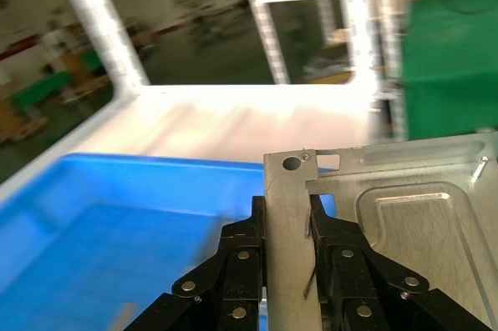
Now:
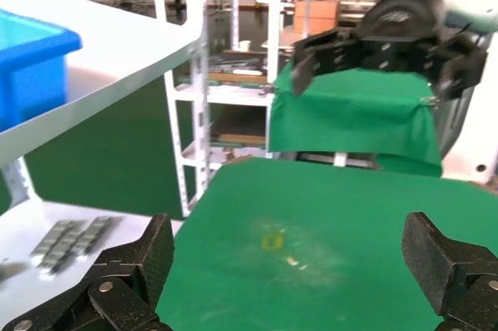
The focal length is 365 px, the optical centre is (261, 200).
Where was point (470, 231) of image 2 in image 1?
out of view
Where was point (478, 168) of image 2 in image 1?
out of view
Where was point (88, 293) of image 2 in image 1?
on the gripper
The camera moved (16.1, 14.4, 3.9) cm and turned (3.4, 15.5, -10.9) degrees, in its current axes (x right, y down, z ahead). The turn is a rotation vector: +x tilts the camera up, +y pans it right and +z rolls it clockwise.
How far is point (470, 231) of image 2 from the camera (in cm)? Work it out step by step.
Match in image 1: out of view, so can't triangulate
Estimated depth ≈ 64.5 cm
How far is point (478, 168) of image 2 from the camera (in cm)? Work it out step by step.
Match in image 1: out of view, so can't triangulate
Estimated depth ≈ 210.6 cm
